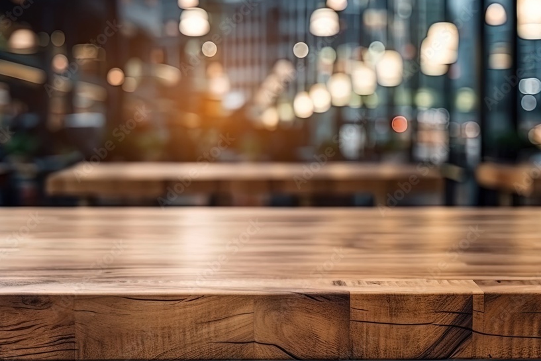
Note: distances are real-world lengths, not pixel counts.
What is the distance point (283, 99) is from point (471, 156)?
615 cm

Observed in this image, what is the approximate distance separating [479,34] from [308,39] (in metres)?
5.35

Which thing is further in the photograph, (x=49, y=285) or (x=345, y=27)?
(x=345, y=27)

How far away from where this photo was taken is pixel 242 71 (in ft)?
59.4

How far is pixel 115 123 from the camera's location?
8.66 meters

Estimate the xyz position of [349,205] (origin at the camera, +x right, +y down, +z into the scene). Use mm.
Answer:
(489, 152, 4104)

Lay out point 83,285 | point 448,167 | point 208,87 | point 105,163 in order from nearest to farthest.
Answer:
point 83,285, point 105,163, point 448,167, point 208,87

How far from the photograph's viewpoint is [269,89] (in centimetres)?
1152

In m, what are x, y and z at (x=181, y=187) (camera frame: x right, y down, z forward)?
(-0.41, 0.03, 3.01)

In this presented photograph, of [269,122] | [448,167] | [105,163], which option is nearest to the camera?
[105,163]

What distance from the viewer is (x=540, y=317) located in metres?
0.75

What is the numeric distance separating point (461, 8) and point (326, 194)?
19.9ft

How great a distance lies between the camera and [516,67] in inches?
274

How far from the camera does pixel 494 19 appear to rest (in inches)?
269

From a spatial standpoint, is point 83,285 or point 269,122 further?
point 269,122

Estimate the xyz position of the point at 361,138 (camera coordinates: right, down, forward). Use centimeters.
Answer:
(147, -68, 1059)

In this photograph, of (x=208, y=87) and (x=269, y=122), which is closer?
(x=269, y=122)

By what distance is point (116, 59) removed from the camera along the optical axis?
896cm

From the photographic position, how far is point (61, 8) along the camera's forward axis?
9200mm

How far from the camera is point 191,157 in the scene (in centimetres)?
769

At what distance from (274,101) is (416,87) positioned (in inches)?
111

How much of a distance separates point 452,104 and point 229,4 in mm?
5347

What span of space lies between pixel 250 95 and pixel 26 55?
296 inches
